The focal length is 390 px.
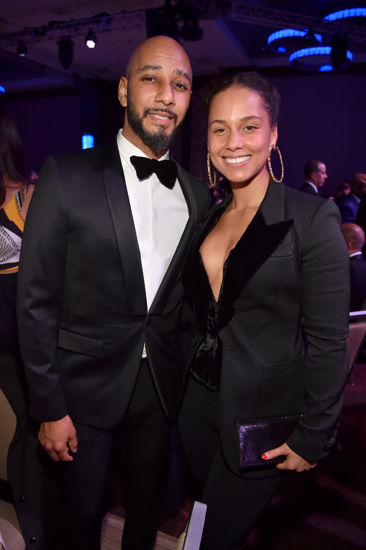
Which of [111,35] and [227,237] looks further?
[111,35]

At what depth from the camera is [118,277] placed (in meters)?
1.40

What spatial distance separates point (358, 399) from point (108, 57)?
32.3 feet

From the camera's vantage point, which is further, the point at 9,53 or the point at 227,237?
the point at 9,53

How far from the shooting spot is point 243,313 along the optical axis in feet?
4.37

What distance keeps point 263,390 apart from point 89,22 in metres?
8.68

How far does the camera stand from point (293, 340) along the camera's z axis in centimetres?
134

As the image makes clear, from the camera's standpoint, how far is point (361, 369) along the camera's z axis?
13.1 feet

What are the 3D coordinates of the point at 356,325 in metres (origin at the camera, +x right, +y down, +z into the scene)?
(1.07, 0.31, 2.39)

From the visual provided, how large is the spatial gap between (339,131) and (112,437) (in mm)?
9765

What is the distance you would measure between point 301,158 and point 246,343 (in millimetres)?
9565

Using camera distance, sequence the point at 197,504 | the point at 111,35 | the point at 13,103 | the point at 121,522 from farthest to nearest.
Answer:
the point at 13,103 > the point at 111,35 > the point at 121,522 > the point at 197,504

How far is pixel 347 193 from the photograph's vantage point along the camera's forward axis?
7.60m

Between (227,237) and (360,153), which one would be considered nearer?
(227,237)

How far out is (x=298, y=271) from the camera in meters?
1.25

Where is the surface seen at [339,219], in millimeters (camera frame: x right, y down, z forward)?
(505, -178, 1246)

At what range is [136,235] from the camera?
1.40m

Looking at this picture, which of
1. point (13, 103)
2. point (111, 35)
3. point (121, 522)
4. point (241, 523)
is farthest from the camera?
point (13, 103)

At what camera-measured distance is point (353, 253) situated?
3684 mm

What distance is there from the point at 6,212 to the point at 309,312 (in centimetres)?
188

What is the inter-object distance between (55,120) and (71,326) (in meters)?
13.5

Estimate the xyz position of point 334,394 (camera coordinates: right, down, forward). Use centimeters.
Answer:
(48, 38, 123)

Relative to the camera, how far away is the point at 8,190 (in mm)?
2354
